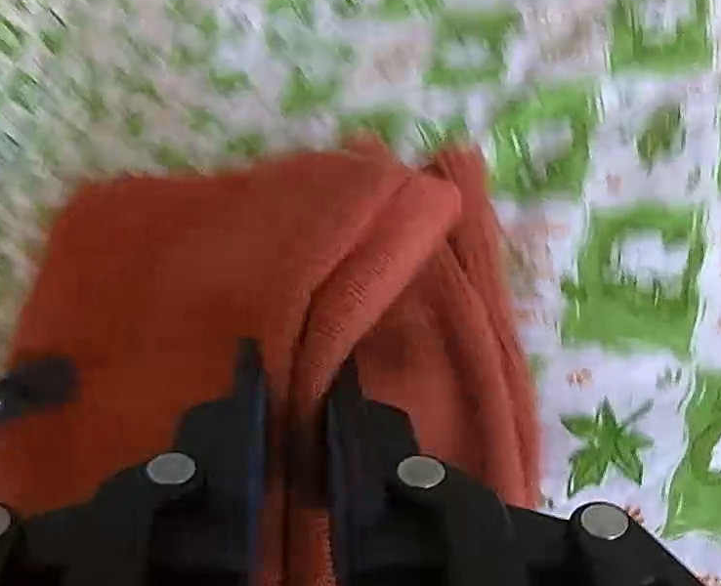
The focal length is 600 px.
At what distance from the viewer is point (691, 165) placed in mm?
168

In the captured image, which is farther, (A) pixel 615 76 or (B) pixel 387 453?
(A) pixel 615 76

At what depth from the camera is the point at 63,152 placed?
43.7 cm

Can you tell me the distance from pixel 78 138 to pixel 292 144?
9.88 inches

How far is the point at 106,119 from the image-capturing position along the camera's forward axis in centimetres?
41.0

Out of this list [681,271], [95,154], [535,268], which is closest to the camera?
[681,271]

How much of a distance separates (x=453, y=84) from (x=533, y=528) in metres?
0.194

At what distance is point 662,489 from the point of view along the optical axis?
0.141m

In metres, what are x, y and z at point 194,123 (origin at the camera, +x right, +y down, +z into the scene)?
(-0.097, -0.099, 0.335)

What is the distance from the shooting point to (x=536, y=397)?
0.166 m

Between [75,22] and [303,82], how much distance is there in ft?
1.257

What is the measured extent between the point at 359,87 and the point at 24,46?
1.455 feet

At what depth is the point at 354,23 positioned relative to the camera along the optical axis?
0.284 meters

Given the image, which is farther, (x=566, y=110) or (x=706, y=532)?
(x=566, y=110)

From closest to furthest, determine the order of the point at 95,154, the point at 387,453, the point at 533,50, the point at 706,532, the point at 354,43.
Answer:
1. the point at 387,453
2. the point at 706,532
3. the point at 533,50
4. the point at 354,43
5. the point at 95,154

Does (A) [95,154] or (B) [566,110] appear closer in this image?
(B) [566,110]

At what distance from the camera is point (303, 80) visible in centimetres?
29.0

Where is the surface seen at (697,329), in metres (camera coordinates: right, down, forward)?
(0.096, 0.014, 0.152)

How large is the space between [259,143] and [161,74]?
144 mm

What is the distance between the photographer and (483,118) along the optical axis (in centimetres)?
21.8

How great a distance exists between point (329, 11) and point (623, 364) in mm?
238

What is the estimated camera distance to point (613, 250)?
0.173m

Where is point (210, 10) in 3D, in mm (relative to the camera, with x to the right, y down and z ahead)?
(-98, -186, 358)
